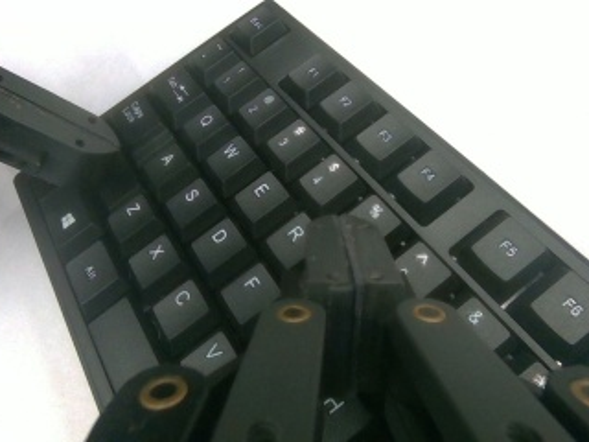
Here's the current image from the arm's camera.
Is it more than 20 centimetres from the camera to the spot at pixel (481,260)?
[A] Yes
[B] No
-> B
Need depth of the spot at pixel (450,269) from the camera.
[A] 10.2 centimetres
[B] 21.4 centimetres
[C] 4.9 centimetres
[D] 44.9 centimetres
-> A
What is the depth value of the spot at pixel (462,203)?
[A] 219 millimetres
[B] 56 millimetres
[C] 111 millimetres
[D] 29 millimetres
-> C
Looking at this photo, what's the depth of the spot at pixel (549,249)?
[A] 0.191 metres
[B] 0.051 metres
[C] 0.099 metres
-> C
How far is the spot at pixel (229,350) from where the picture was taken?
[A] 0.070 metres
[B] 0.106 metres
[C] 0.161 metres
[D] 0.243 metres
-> B
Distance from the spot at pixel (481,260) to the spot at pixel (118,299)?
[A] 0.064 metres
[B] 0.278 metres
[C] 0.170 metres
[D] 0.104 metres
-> D
